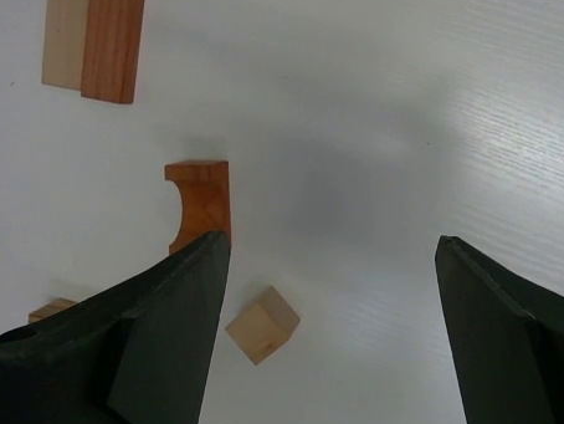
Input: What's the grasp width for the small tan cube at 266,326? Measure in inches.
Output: 1.5 in
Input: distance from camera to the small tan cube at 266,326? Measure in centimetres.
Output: 29.5 cm
